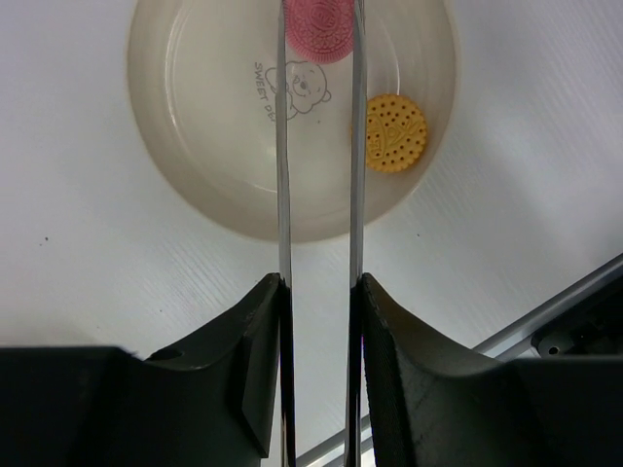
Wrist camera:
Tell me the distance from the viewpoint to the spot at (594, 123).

10.0 inches

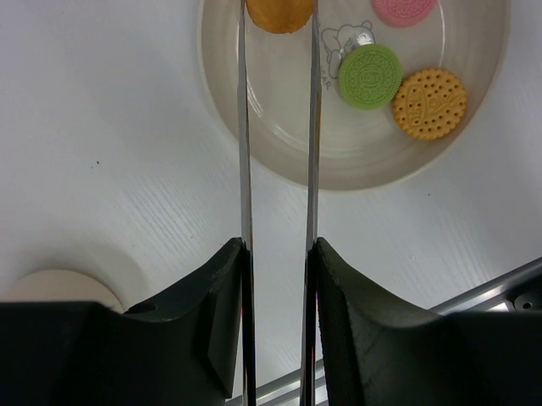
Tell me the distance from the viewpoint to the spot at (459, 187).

10.4 inches

